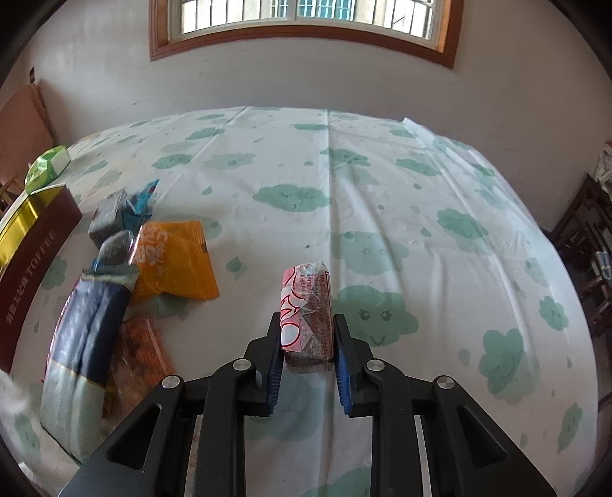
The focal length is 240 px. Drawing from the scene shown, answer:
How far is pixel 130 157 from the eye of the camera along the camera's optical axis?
0.952ft

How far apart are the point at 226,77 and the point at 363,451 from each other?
52.03 inches

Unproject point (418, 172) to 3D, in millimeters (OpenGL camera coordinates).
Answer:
(150, 116, -278)

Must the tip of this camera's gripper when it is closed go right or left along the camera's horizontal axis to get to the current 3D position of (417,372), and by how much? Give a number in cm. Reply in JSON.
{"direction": "right", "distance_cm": 6.6}

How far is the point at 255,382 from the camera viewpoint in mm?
72

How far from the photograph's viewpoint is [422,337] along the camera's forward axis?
135mm

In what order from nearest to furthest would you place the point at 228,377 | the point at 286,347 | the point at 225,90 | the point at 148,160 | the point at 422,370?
the point at 228,377
the point at 286,347
the point at 422,370
the point at 148,160
the point at 225,90

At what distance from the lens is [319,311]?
104 millimetres

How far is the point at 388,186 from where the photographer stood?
0.244 metres

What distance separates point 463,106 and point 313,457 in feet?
4.460

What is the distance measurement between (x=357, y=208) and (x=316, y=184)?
0.172 feet

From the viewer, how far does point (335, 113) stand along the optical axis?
1.412 feet

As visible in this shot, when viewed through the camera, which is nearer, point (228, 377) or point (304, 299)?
point (228, 377)

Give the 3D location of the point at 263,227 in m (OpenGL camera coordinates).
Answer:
(-0.036, 0.026, -0.189)

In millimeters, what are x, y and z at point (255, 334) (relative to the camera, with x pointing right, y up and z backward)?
(-30, -45, -132)

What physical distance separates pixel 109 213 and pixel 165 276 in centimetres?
10.8

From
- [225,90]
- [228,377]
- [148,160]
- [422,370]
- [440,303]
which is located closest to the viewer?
[228,377]

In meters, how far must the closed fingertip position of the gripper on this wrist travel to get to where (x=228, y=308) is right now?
0.053

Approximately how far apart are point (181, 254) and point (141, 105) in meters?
1.516

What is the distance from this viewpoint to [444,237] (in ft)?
0.650

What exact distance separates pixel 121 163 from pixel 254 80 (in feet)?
2.996

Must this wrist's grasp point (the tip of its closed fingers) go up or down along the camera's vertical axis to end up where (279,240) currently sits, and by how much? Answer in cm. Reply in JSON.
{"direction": "up", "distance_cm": 5.1}

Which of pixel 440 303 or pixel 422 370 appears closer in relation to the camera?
pixel 422 370

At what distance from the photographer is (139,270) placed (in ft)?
0.382

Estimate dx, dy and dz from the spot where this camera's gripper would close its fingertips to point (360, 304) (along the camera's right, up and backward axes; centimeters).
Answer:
(3.4, 0.7, -2.0)

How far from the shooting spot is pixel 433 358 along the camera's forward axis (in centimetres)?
12.5
